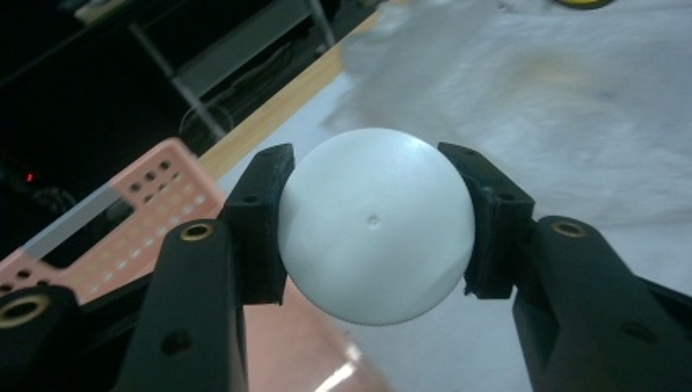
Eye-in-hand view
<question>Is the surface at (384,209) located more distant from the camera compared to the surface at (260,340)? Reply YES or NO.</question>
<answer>NO.</answer>
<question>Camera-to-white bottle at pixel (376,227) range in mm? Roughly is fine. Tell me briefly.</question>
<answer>I'd say 79 mm.</answer>
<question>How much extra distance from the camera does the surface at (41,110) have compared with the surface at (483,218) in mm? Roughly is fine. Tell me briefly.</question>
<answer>Around 1286 mm, I think.</answer>
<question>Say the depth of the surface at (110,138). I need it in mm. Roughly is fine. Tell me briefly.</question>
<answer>1523 mm.</answer>
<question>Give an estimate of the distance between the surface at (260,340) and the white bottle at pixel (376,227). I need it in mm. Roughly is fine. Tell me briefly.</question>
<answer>About 205 mm.</answer>
